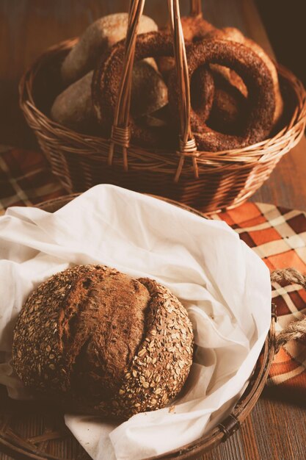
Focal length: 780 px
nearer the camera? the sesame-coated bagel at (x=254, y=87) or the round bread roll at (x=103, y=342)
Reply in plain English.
It looks like the round bread roll is nearer.
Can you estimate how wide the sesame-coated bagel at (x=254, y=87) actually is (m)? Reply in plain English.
About 0.142 meters, judging by the image.
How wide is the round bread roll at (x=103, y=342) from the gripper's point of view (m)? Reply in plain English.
I'd say 0.182 meters.
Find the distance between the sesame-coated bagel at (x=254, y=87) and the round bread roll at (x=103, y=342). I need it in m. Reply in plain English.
Roughly 0.435 meters in a straight line.
